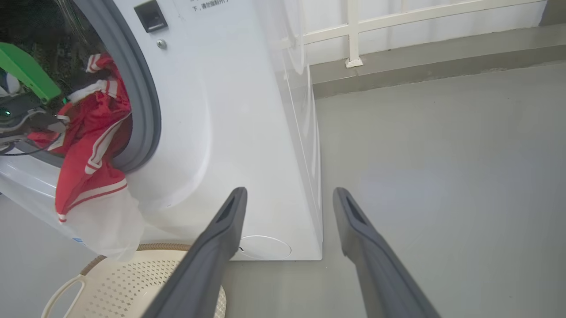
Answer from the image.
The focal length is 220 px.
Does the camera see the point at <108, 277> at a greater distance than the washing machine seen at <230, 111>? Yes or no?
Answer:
yes
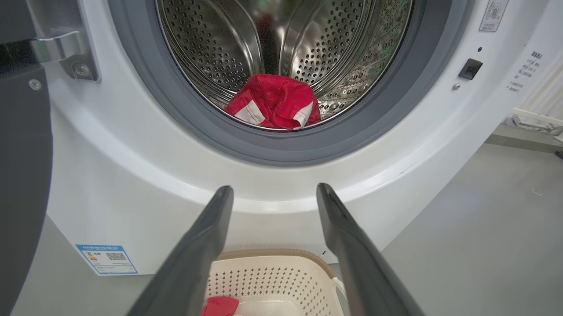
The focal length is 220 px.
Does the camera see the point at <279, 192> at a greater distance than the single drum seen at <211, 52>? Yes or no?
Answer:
no
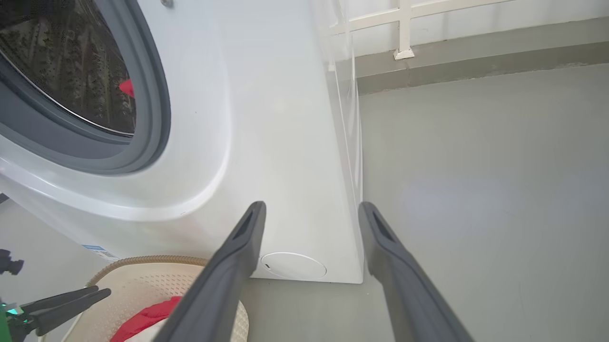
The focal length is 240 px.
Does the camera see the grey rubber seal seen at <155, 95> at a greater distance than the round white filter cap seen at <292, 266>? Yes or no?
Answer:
no
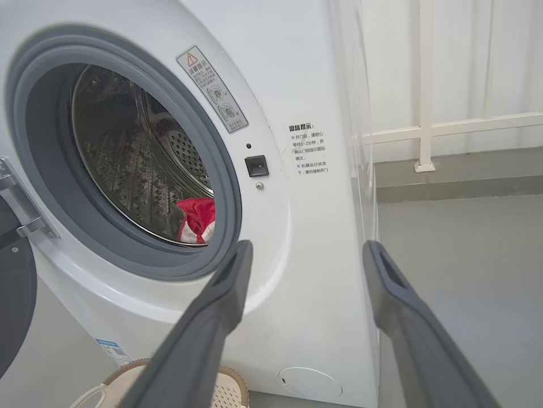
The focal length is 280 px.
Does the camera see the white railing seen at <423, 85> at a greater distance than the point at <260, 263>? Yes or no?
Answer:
yes
